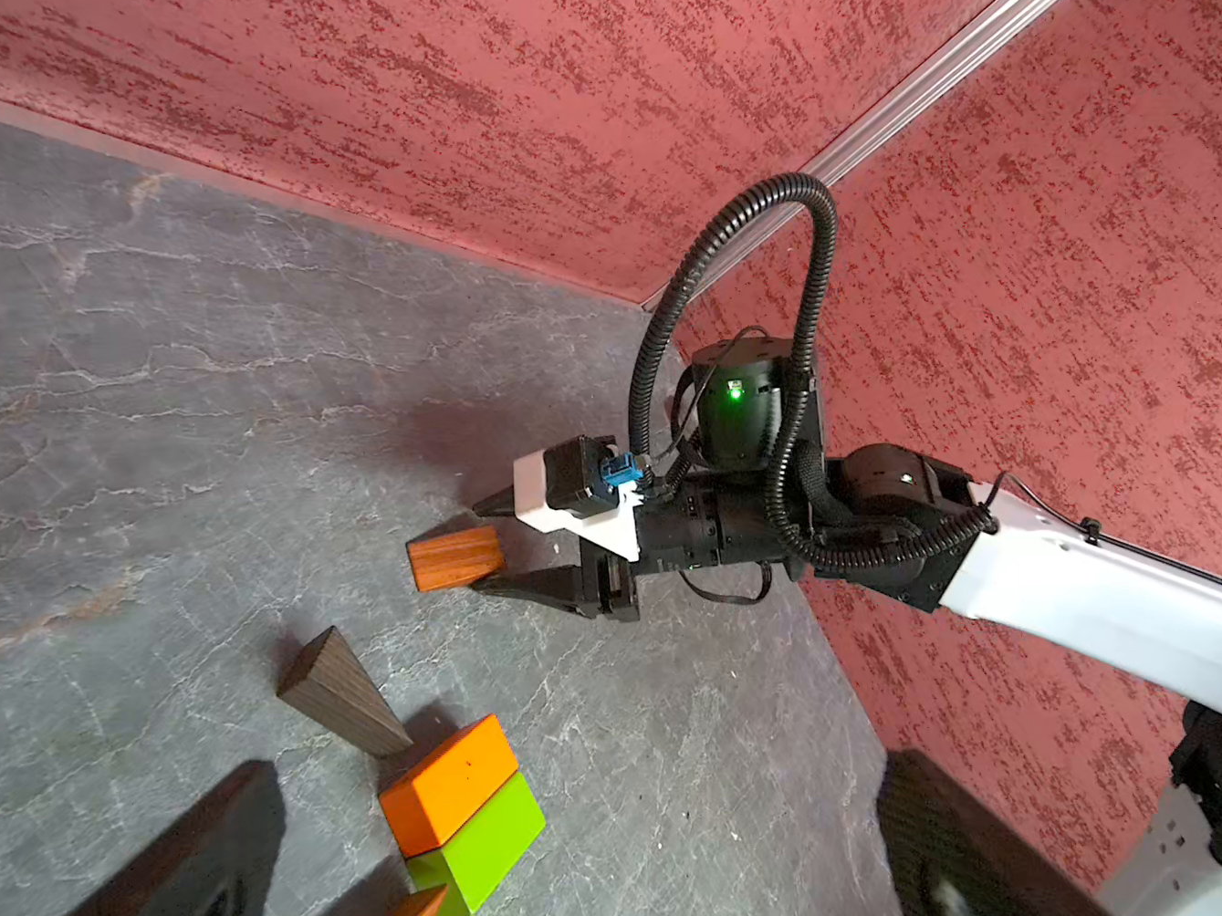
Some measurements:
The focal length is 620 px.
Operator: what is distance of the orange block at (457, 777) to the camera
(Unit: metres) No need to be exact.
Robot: 0.30m
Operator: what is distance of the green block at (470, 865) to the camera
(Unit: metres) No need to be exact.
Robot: 0.28m
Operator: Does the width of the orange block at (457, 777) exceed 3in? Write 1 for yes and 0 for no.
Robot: 0
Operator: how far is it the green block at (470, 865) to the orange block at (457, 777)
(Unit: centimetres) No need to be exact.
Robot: 3cm
